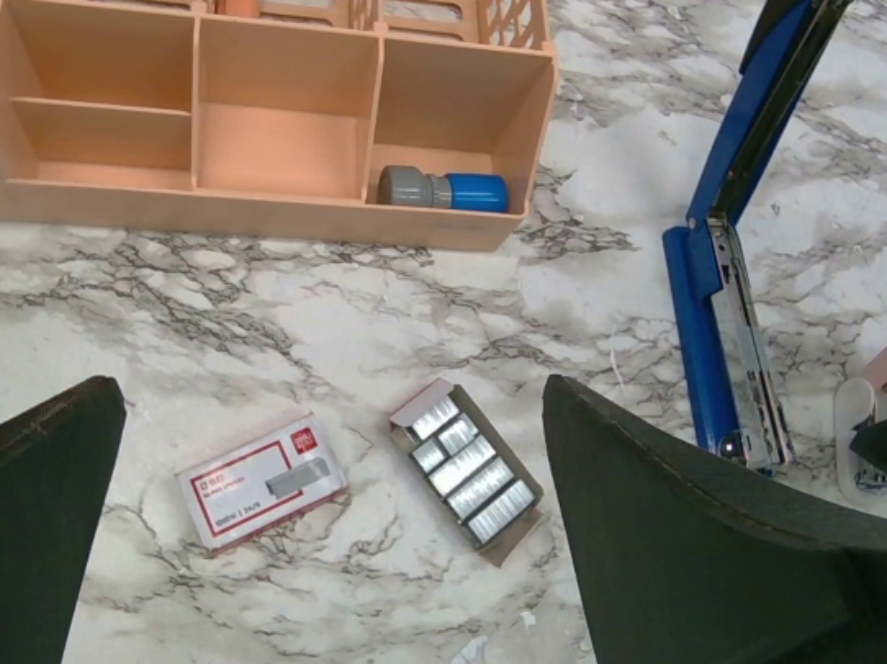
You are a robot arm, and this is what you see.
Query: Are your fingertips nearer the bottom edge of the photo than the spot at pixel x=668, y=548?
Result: no
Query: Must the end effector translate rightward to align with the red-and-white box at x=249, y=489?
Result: no
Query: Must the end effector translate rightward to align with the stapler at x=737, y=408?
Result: yes
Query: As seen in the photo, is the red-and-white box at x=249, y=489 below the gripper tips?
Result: yes
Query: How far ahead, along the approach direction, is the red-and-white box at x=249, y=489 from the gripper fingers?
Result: approx. 5.6 cm
